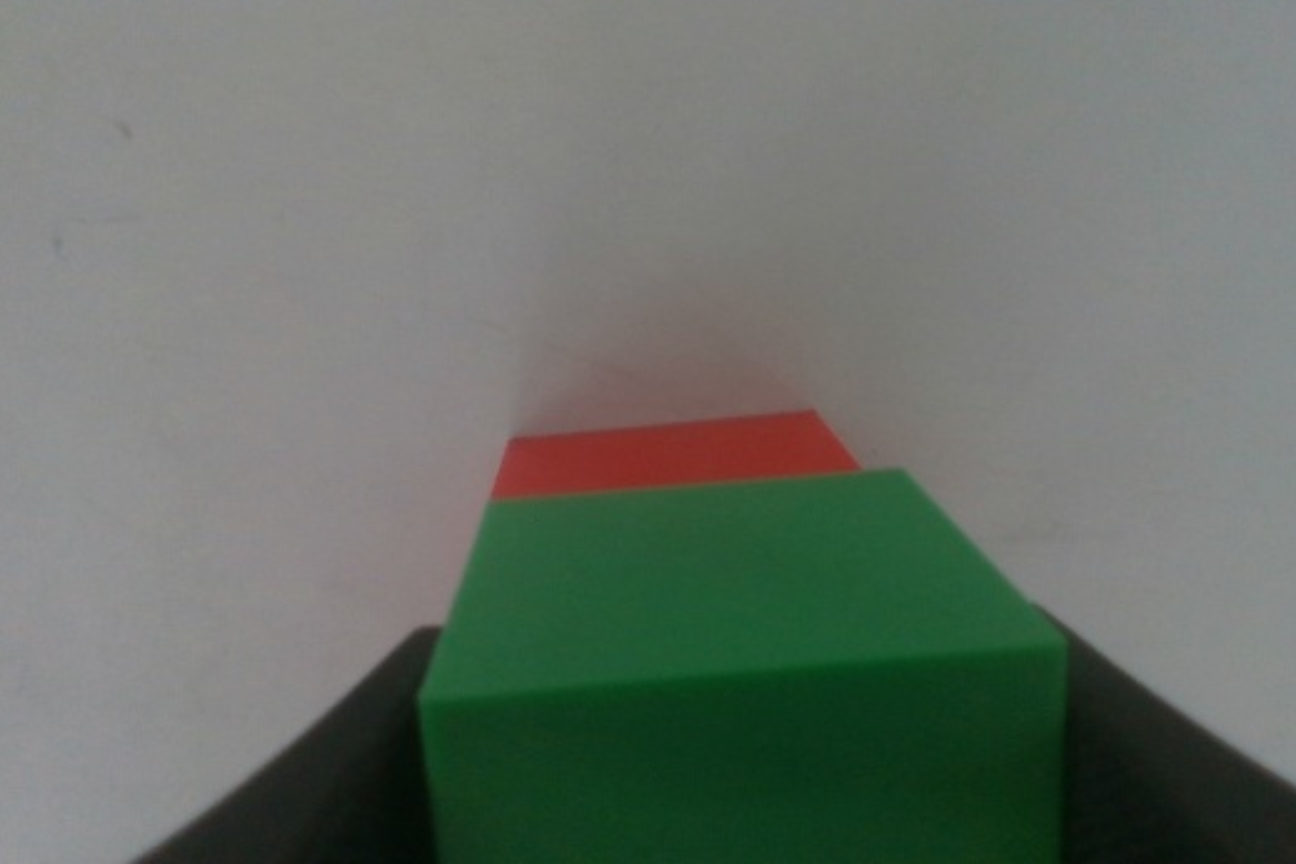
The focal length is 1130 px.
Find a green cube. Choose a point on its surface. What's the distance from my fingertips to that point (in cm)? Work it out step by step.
Where the fingertips would meet: at (751, 691), depth ≈ 11.9 cm
Green cube: at (745, 677), depth ≈ 9.2 cm
Forward = object depth - fingertip depth = 9.2 - 11.9 = -2.7 cm
Right of the fingertips ≈ -0.1 cm
Down from the fingertips ≈ -0.8 cm
Total distance = √(forward² + right² + down²) = √((-2.7)² + (-0.1)² + (-0.8)²) = 2.8 cm
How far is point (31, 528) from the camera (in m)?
0.176
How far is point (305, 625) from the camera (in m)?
0.184
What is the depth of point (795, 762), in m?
0.093
